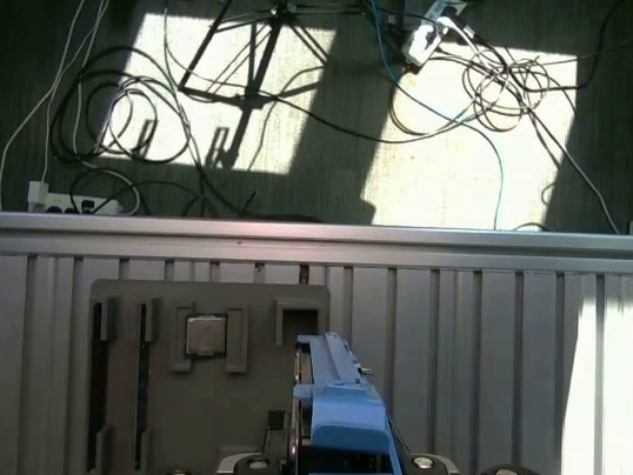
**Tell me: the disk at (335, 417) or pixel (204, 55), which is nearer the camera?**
The disk at (335, 417).

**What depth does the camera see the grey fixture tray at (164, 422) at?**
15.3 in.

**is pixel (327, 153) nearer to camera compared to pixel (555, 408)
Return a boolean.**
False

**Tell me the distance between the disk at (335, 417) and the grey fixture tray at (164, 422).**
12.9 in.

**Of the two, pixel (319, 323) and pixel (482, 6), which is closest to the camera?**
Pixel (319, 323).

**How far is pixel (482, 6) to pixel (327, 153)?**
24.4 in.

